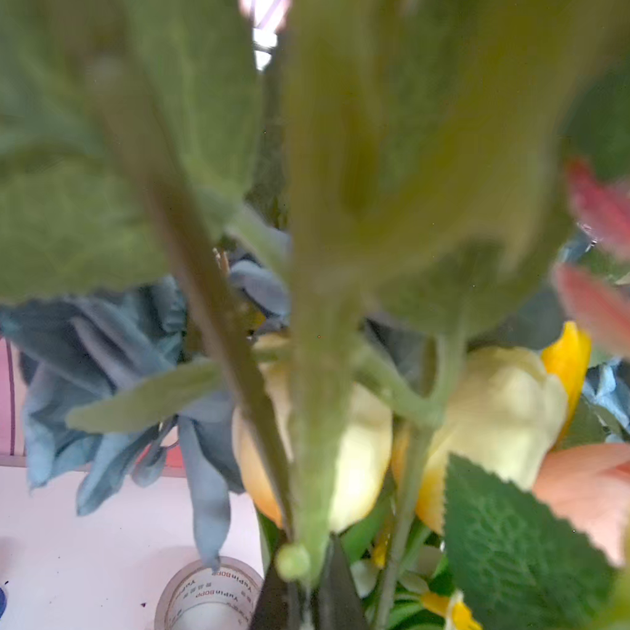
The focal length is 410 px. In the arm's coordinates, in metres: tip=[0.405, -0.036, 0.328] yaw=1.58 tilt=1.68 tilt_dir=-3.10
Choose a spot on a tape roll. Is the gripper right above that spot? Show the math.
Tape roll: pixel (208, 599)
Going straight down, the gripper lands: below the image
Error right in the image: about -0.023 m
Error up in the image: about 0.202 m
Image right, in the arm's axes = (cos(yaw), sin(yaw)) = (cos(1.58), sin(1.58)) = (-0.009, 1.000)
Image up, in the arm's axes = (-sin(yaw), cos(yaw)) = (-1.000, -0.009)
Move = error right * image right + error up * image up = -0.023 * (-0.009, 1.000) + 0.202 * (-1.000, -0.009) = (-0.202, -0.025) m
Goal = tip + move = (0.405, -0.036) + (-0.202, -0.025) = (0.203, -0.061) m
Length of the move = sqrt((-0.202)^2 + (-0.025)^2) = 0.204 m
Lined up (within 0.02 m)? 0.204 >= 0.02, so no
